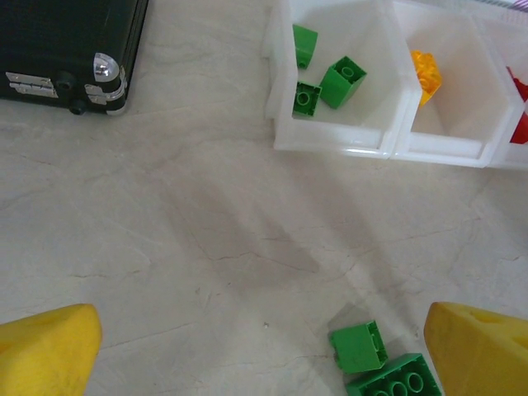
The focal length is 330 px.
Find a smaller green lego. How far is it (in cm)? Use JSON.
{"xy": [305, 37], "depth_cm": 36.7}
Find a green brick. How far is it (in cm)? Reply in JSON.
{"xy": [358, 344], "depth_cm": 24.4}
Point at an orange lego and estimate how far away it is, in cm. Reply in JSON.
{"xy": [427, 72], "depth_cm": 37.7}
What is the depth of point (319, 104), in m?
0.366
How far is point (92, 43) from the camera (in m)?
0.252
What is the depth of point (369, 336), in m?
0.241
